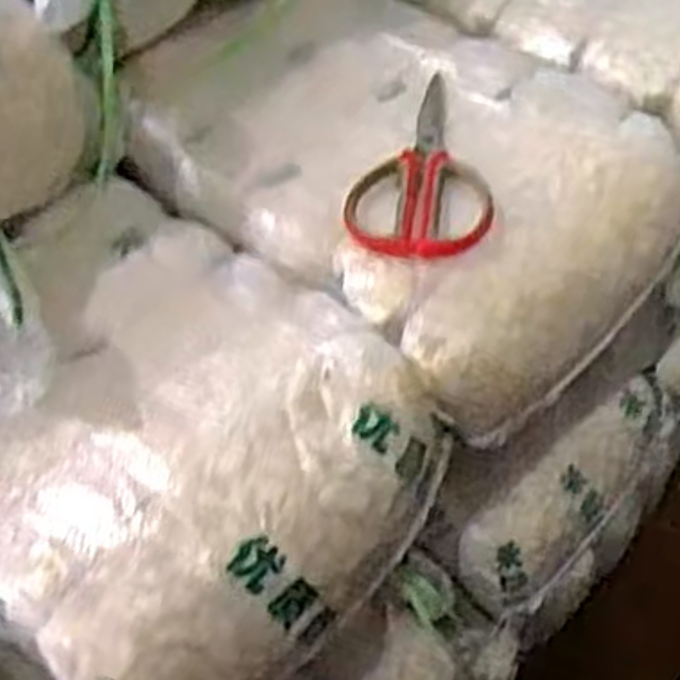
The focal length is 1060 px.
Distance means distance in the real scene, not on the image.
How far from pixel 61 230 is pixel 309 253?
0.589 feet

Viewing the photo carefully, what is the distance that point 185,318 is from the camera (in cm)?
70.5

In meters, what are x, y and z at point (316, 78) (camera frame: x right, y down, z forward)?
(-0.015, -0.197, 0.810)

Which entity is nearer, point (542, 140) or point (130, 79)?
point (542, 140)

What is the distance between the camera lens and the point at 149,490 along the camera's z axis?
62.7 cm

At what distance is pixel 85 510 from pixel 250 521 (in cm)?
9.5

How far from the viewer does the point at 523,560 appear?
0.960 metres

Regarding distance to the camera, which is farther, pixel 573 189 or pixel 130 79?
pixel 130 79

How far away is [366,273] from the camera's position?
0.691 metres

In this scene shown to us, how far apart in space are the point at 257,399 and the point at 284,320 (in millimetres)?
59

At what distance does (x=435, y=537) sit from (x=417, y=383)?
0.268 meters

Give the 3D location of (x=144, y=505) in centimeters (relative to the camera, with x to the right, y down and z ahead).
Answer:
(-11.0, 9.5, 62.3)

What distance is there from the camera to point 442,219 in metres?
0.700

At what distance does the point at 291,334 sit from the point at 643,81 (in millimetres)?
342

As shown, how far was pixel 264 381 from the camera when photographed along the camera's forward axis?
0.656 m

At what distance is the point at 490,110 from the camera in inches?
30.08

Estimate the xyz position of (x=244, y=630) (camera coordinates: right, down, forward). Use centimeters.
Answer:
(-5.3, 16.6, 61.0)

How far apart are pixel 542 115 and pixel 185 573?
40.3 centimetres

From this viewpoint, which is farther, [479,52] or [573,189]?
[479,52]

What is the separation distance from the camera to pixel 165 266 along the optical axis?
29.20 inches

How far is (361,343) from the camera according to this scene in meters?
0.663
